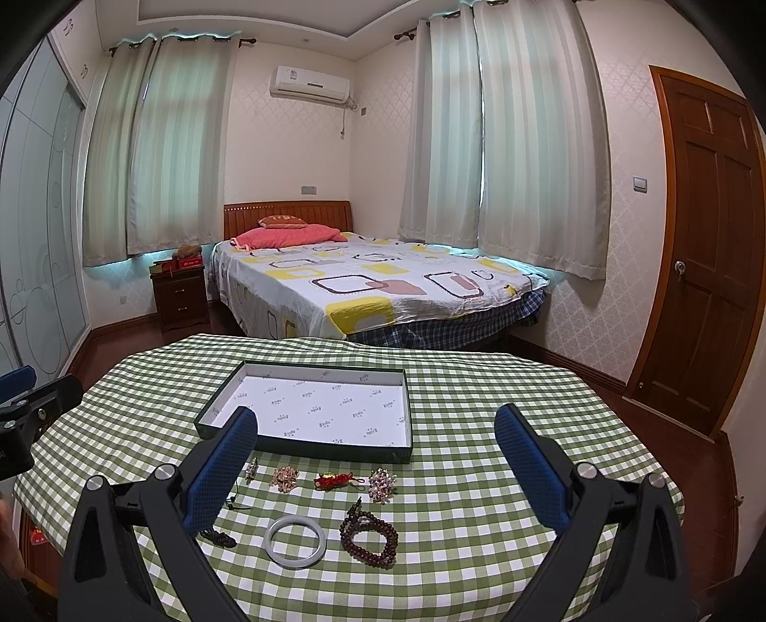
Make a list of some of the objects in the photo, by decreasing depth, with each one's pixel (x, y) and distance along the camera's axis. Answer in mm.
red pillow: [285, 221]; 2327 mm
red pillow: [258, 238]; 2156 mm
white air conditioner: [291, 83]; 2045 mm
beige curtain: [442, 200]; 1990 mm
wooden nightstand: [180, 297]; 1949 mm
bed: [389, 293]; 958 mm
shallow box tray: [343, 414]; 480 mm
black cord bracelet: [357, 520]; 289 mm
white jade bangle: [285, 520]; 275 mm
black cord bracelet: [219, 538]; 231 mm

